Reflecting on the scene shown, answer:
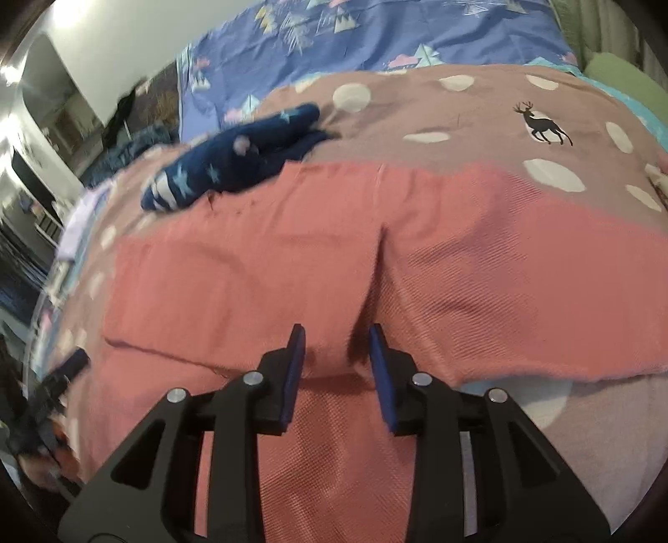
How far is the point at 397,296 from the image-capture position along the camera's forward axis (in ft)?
0.43

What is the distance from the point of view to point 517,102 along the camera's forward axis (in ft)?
0.90

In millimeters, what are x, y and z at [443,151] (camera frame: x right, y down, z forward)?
(117, -123, 242)

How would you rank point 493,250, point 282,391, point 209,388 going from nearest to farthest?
point 282,391, point 493,250, point 209,388

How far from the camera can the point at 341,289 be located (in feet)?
0.48

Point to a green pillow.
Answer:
(622, 71)

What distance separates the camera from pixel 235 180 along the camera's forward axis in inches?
11.20

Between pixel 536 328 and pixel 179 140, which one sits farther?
pixel 179 140

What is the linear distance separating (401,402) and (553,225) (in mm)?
150

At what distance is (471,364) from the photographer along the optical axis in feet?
0.28

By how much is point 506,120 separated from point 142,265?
550 mm

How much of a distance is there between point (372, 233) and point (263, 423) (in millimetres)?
127

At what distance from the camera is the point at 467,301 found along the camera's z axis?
0.361 ft

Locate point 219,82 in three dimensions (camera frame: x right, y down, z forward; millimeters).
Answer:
(-437, -690, 713)

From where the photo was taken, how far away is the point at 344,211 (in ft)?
0.61

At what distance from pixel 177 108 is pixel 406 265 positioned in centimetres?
116.4

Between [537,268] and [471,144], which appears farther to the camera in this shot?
[471,144]

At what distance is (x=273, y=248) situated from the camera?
194 mm
